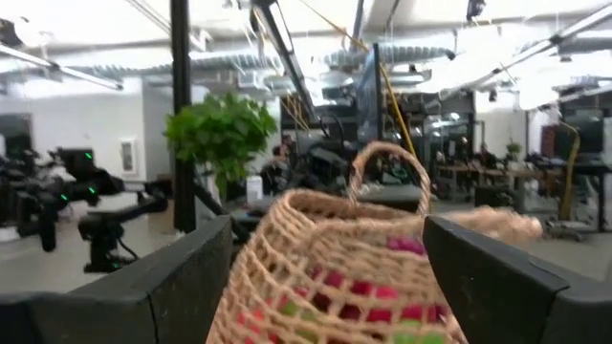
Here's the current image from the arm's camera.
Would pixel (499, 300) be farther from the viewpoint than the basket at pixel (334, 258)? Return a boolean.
False
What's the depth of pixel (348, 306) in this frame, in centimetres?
26.6 centimetres.
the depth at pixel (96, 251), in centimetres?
79.7 centimetres.
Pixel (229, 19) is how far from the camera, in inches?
166.1 inches.
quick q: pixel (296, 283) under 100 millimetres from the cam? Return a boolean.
False
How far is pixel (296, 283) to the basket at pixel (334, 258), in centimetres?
4.2 centimetres.
